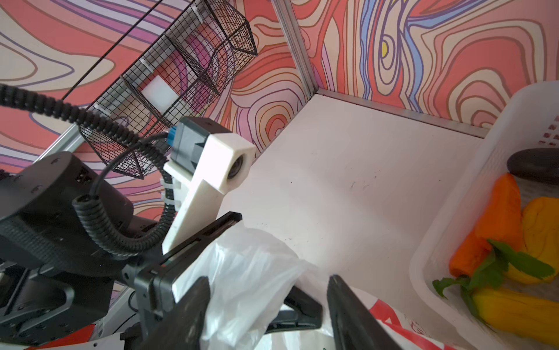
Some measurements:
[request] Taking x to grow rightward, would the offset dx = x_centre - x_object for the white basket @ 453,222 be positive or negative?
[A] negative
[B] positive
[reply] A
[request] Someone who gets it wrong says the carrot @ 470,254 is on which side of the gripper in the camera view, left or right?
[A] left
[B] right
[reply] A
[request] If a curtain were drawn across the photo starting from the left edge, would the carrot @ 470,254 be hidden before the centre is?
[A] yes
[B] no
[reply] B
